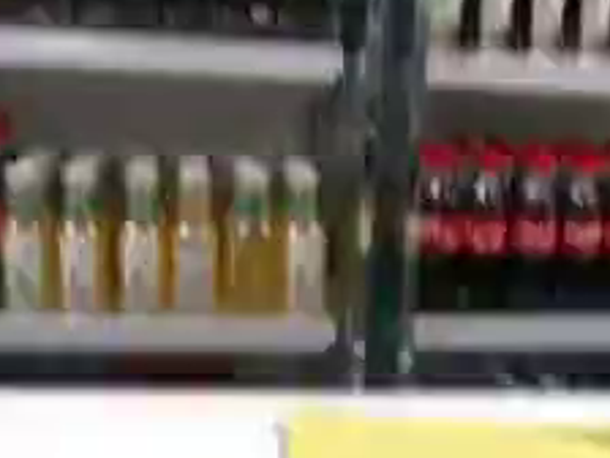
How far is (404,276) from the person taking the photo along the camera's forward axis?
1134 mm

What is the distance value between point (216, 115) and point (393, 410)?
34.66 inches

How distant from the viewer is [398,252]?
112.8 centimetres

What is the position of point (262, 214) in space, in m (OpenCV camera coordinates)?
(-0.054, -0.019, 1.227)

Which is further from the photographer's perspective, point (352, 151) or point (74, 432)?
point (352, 151)

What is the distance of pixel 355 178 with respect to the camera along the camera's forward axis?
1.132m

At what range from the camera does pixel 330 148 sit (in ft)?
4.224

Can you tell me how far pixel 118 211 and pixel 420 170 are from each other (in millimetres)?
406

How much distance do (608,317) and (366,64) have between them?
51.1cm

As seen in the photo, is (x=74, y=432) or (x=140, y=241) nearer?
(x=74, y=432)

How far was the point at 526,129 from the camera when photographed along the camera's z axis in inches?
60.87

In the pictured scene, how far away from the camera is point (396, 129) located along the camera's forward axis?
43.74 inches

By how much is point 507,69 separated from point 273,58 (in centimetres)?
31.9

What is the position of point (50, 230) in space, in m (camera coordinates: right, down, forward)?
(-0.326, 0.003, 1.188)

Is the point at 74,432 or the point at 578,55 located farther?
the point at 578,55

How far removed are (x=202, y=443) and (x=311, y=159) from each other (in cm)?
87.2

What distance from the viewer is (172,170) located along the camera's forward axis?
4.107 feet

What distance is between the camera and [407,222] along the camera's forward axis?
3.695 ft

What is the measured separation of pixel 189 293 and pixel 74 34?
357 millimetres

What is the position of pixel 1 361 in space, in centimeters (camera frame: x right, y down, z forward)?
(-46.1, 20.3, 140.0)

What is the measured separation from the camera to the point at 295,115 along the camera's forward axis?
1502mm
